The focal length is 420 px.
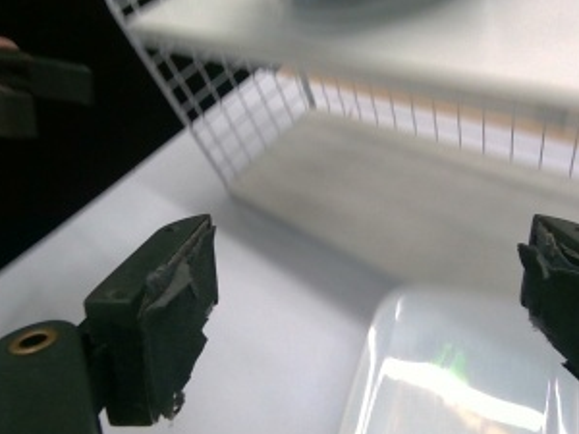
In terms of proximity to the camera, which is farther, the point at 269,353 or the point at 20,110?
the point at 269,353

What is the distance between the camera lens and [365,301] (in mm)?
339

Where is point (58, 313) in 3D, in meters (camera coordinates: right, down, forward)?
(-0.236, 0.100, 0.458)

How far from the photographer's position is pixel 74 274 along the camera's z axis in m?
0.492

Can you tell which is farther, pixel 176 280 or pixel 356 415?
pixel 356 415

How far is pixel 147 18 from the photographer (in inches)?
13.19

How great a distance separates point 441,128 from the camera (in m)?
0.422

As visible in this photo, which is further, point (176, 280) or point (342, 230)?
point (342, 230)

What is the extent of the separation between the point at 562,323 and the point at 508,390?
0.502 ft

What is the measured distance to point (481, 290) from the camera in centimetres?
29.2

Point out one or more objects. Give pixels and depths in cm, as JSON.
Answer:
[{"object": "container", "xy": [464, 369], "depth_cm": 21.6}]

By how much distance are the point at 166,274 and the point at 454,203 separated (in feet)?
1.051

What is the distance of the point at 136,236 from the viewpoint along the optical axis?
0.499 metres

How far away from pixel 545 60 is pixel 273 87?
19.15 inches

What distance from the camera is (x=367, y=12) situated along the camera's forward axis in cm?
21.8

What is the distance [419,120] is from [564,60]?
12.02 inches

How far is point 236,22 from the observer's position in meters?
0.273

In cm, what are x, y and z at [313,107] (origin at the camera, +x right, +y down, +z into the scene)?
(3.2, -13.8, 52.6)
